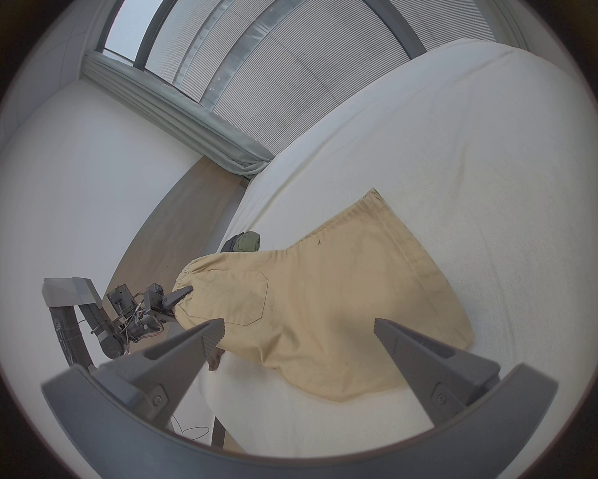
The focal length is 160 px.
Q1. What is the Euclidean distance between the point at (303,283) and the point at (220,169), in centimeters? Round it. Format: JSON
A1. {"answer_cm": 131}

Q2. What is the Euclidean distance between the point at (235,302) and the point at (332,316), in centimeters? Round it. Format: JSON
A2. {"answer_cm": 17}

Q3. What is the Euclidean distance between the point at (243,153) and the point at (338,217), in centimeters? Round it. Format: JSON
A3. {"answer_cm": 118}

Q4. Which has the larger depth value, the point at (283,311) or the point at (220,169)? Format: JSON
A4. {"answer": "point at (220,169)"}

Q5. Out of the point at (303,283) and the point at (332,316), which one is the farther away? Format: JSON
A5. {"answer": "point at (303,283)"}

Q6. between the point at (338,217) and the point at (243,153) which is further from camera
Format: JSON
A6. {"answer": "point at (243,153)"}

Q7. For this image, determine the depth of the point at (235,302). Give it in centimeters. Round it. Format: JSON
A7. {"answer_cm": 26}

